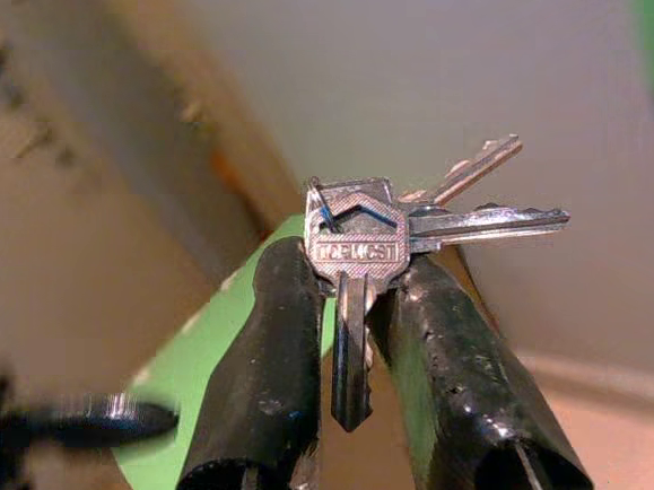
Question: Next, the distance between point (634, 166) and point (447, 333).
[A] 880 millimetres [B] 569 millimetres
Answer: [B] 569 millimetres

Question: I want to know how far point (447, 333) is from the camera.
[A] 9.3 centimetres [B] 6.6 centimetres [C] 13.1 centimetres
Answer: [B] 6.6 centimetres

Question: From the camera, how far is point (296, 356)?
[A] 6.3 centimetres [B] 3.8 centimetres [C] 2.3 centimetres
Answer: [A] 6.3 centimetres

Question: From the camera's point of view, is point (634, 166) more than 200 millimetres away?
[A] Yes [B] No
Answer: [A] Yes

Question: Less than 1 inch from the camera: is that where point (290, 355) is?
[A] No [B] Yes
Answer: [A] No

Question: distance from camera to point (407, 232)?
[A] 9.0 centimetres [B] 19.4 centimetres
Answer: [A] 9.0 centimetres

